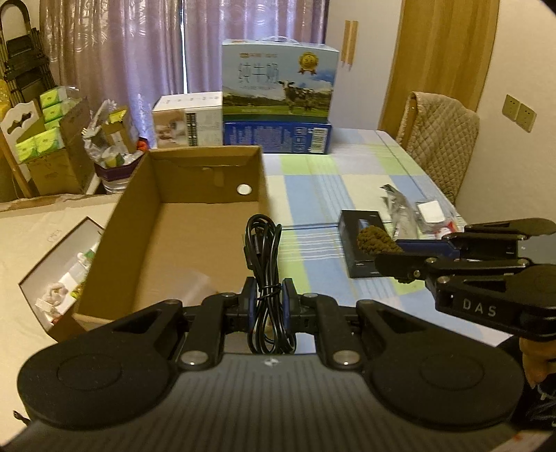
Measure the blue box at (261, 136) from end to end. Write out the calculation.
Actual size ~ 28.1 cm
Edge pixels: (223, 135), (330, 138)
Size in the image = sqrt((330 - 223)**2 + (138 - 135)**2) = 107 px
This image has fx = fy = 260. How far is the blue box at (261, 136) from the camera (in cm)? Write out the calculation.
Depth = focal length * actual size / size in the image = 260 * 28.1 / 107 = 68.3 cm
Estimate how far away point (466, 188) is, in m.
0.955
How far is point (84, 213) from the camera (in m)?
0.849
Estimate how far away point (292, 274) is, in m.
0.410
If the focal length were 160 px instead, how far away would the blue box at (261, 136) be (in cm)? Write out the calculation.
Depth = focal length * actual size / size in the image = 160 * 28.1 / 107 = 42.0 cm
